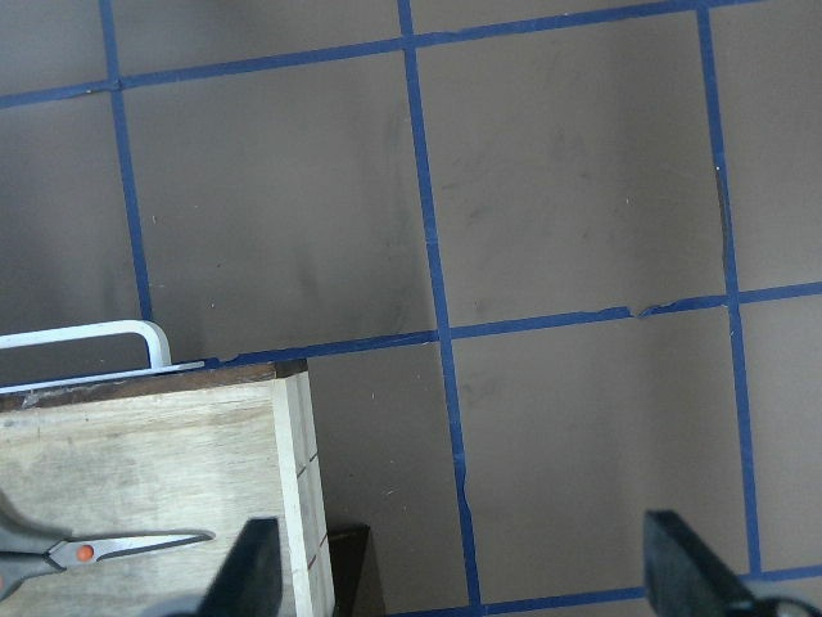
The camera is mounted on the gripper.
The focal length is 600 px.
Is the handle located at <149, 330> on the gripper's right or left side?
Hmm, left.
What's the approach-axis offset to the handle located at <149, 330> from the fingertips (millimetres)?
Something like 193 mm.
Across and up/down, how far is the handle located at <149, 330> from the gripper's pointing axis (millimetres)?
Move the gripper 169 mm left and 26 mm up.
